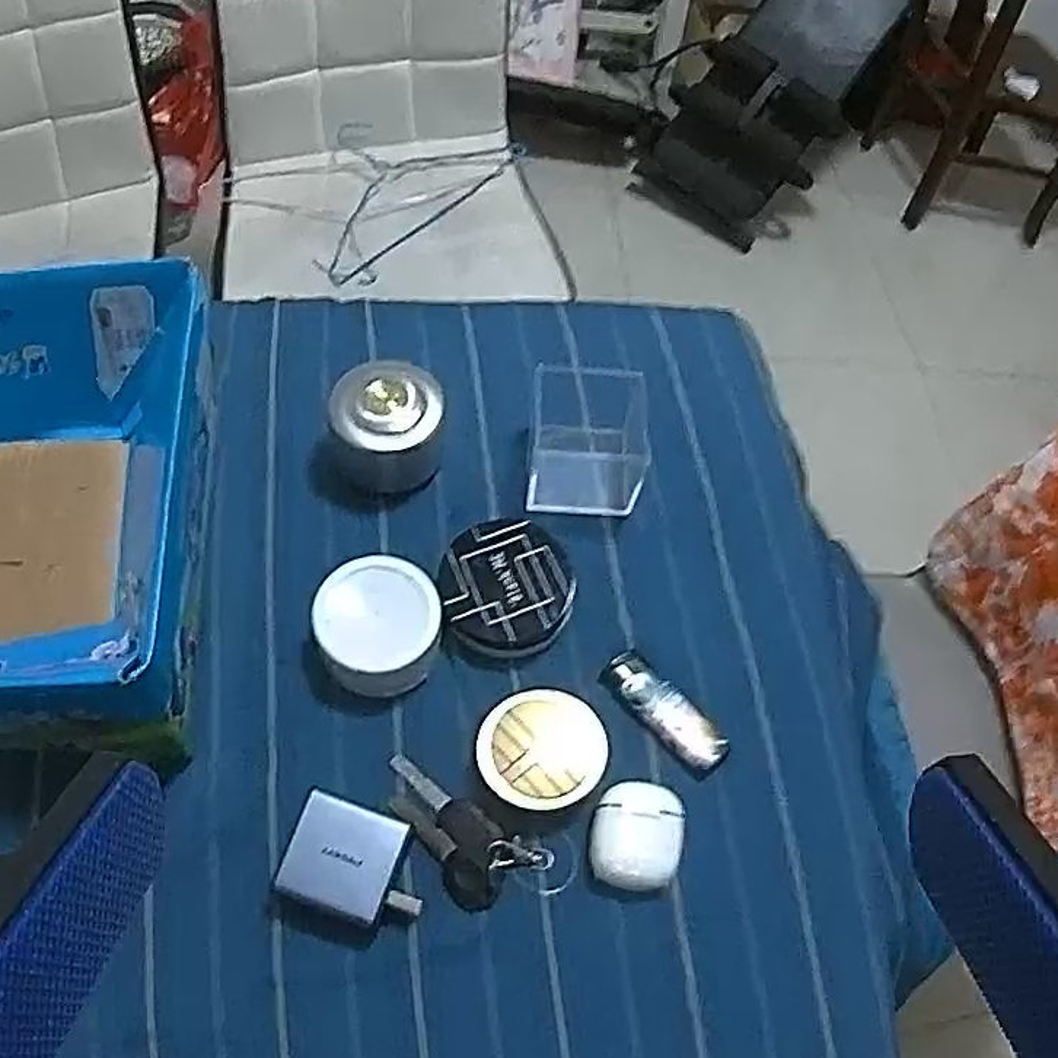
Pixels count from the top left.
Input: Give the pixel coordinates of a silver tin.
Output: x=383, y=426
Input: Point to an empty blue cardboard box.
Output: x=172, y=448
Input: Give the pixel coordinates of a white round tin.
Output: x=376, y=625
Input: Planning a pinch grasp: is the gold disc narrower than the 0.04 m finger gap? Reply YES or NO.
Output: NO
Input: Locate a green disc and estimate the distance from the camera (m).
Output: I can't find the green disc in this picture.
